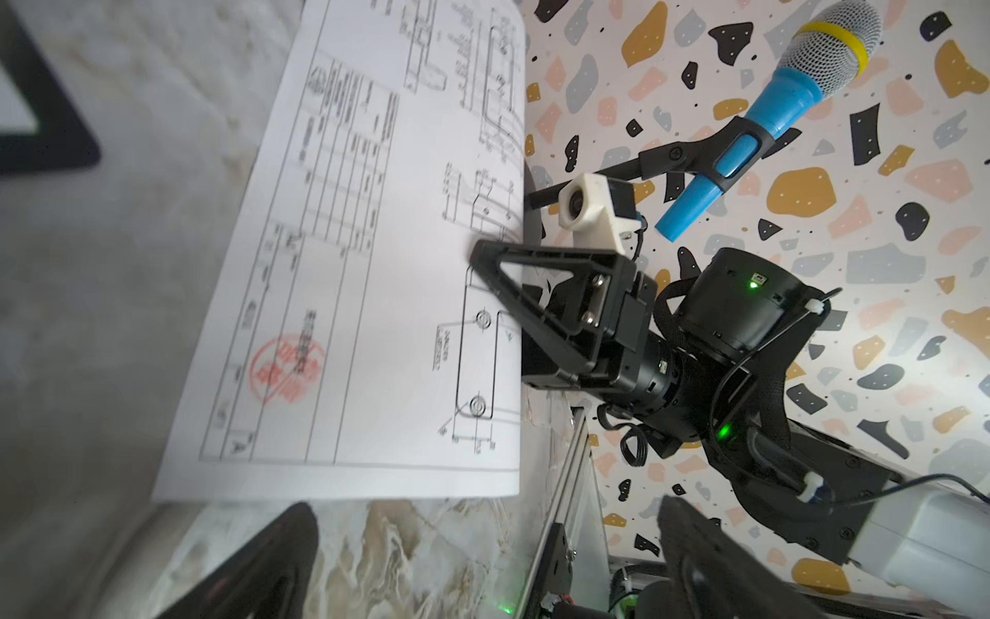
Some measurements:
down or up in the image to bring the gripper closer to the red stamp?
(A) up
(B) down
A
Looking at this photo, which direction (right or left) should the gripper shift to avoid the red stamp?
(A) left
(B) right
B
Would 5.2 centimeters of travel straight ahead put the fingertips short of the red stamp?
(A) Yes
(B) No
B
